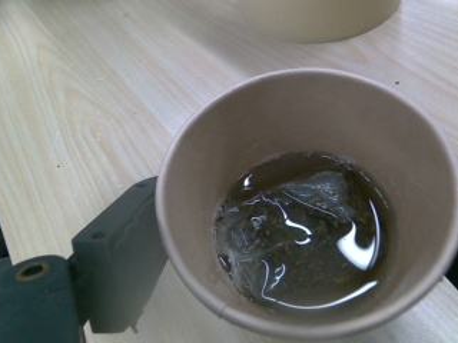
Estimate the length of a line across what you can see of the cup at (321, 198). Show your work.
Actual size ≈ 6.6 cm
Endpoints: (177, 271), (442, 138)
Size in pixels = √((442 - 177)² + (271 - 138)²) = 297 px
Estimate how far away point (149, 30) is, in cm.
26.8
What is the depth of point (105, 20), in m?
0.288
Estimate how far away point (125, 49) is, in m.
0.258
